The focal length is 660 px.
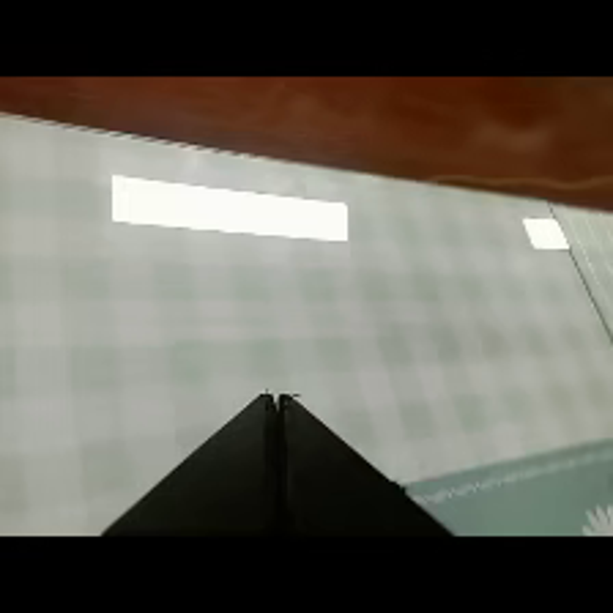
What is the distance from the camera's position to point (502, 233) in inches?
34.54

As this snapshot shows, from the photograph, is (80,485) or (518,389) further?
(518,389)

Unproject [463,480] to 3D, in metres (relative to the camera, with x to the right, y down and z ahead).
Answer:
(0.175, 0.160, 0.646)

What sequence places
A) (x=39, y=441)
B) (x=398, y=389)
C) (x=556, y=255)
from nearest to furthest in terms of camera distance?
(x=39, y=441) < (x=398, y=389) < (x=556, y=255)

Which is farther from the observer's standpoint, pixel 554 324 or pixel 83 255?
pixel 554 324

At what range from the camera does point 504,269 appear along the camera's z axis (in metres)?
0.844

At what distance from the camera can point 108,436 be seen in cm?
48.7

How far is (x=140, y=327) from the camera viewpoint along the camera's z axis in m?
0.541

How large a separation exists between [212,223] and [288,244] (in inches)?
3.37

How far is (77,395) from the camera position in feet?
1.604

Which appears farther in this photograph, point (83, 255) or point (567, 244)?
point (567, 244)

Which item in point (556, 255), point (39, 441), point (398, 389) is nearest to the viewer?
point (39, 441)

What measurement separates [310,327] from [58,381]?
246mm

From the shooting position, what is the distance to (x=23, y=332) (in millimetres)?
488

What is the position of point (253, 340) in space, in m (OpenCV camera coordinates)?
(-0.029, 0.021, 0.593)

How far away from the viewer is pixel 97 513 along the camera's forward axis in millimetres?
460

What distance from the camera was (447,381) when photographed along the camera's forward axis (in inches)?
27.43

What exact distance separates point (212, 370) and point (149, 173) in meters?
0.199

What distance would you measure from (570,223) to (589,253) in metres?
0.053

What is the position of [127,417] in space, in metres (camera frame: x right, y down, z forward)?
(-0.121, 0.076, 0.501)

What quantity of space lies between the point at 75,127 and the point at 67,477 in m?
0.321

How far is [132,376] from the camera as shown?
0.518 meters

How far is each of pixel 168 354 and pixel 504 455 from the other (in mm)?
376
